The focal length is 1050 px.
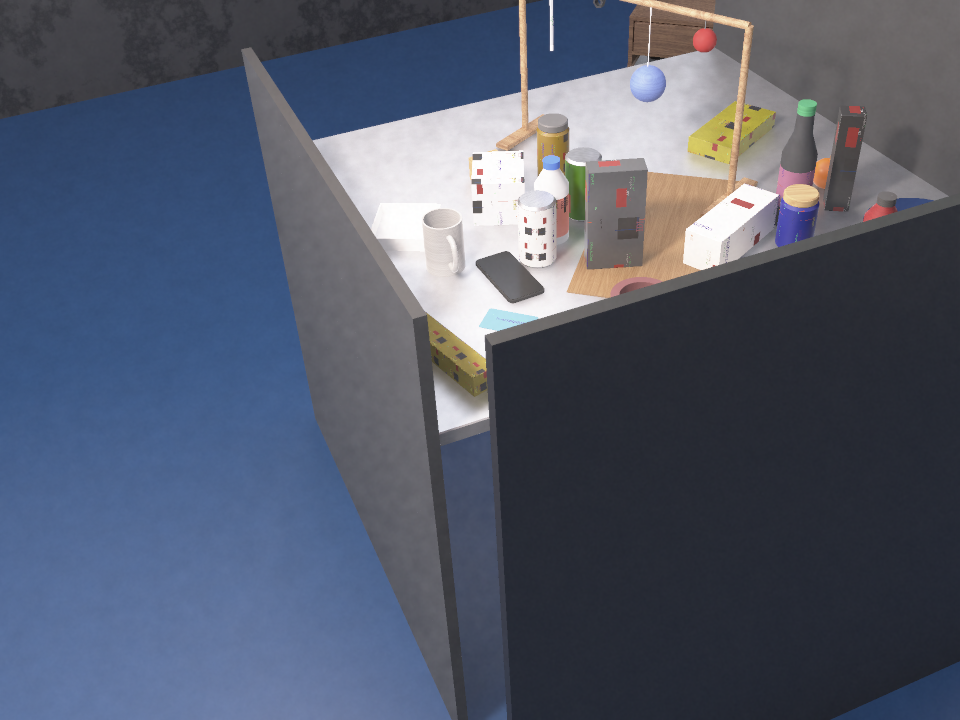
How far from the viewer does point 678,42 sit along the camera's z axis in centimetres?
323.2

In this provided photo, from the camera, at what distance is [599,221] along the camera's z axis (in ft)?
5.768

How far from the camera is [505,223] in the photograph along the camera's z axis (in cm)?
194.7

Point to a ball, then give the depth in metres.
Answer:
(648, 83), 1.918 metres

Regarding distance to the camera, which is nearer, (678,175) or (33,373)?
(678,175)

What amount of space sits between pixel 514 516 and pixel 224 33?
11.986 feet

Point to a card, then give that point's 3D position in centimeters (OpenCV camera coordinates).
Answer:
[504, 319], at (4.0, -6.6, 172.3)

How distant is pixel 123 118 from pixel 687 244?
3.045 m

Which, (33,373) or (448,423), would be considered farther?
(33,373)

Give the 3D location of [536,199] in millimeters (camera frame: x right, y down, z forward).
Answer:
(96, -272, 1779)

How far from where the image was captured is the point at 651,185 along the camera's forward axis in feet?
6.662

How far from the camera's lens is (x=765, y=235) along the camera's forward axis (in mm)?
1872

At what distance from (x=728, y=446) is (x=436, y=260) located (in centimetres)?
66.3

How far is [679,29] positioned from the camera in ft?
10.519

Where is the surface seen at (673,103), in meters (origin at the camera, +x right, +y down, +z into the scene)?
(0.424, -0.562, 2.304)

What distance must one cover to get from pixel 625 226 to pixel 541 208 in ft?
0.475

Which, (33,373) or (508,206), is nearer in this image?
(508,206)

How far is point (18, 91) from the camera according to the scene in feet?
13.702

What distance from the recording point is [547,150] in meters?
1.974
